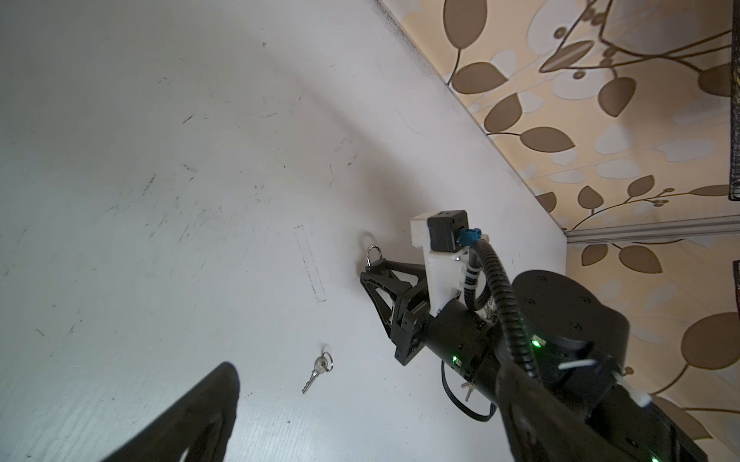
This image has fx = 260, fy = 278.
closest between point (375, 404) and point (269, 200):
point (269, 200)
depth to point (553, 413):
7 cm
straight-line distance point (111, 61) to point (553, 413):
36 cm
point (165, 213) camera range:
23 cm
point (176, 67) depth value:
25 cm
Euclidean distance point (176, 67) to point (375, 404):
42 cm
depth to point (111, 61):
22 cm
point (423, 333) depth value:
26 cm
